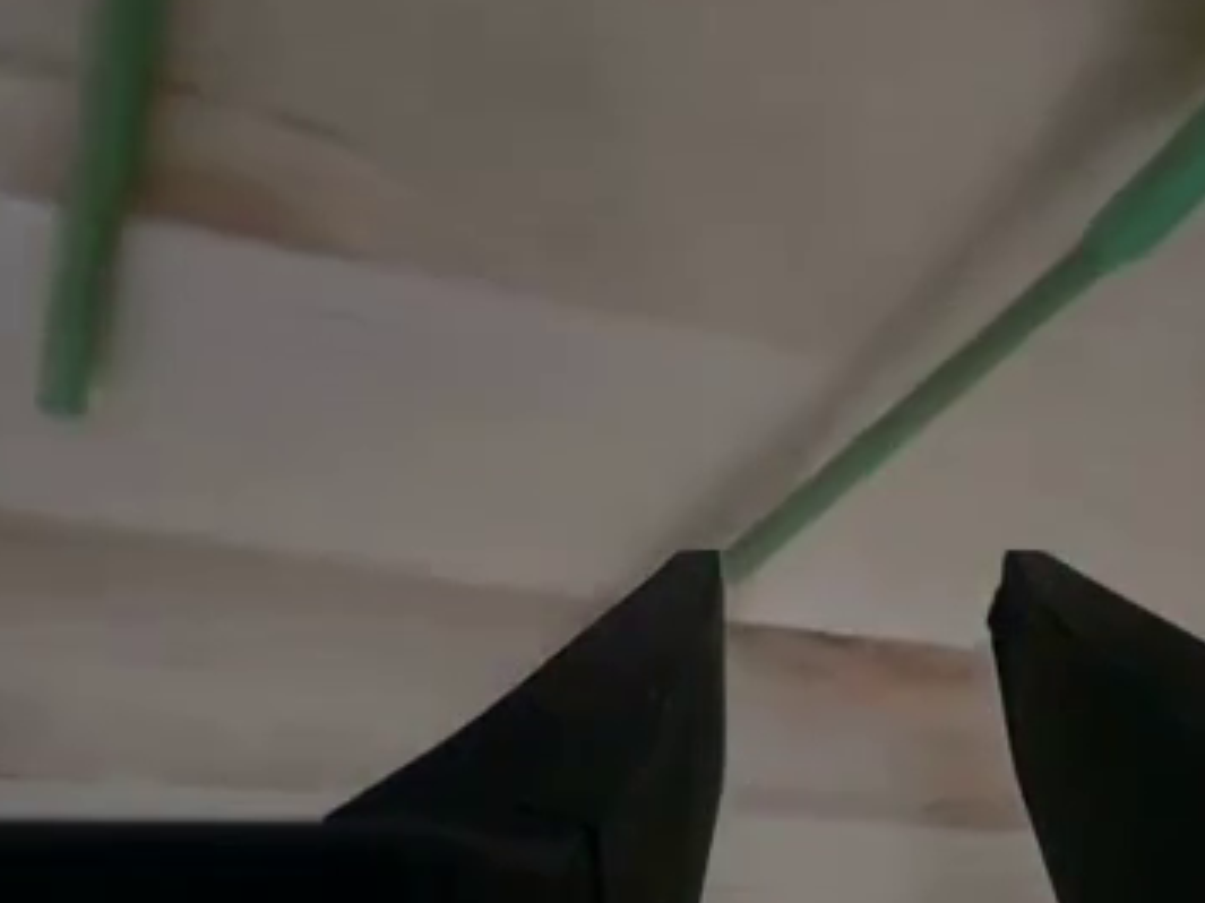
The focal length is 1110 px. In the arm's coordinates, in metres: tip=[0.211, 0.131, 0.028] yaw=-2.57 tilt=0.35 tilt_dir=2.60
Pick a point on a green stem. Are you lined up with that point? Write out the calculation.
Green stem: at (935, 402)
Where the gripper would land: (811, 387)
Gap right in the image ≈ 0.016 m
Gap up in the image ≈ -0.004 m
Image right, in the arm's axes = (cos(yaw), sin(yaw)) = (cos(-2.57), sin(-2.57)) = (-0.841, -0.541)
Image up, in the arm's axes = (-sin(yaw), cos(yaw)) = (0.541, -0.841)
Move = gap right * image right + gap up * image up = 0.016 * (-0.841, -0.541) + (-0.004) * (0.541, -0.841) = (-0.016, -0.005) m
New position = tip + move = (0.211, 0.131) + (-0.016, -0.005) = (0.195, 0.126) m
Distance to move = sqrt((-0.016)^2 + (-0.005)^2) = 0.017 m
Lined up (within 0.02 m)? 0.017 < 0.02, so yes
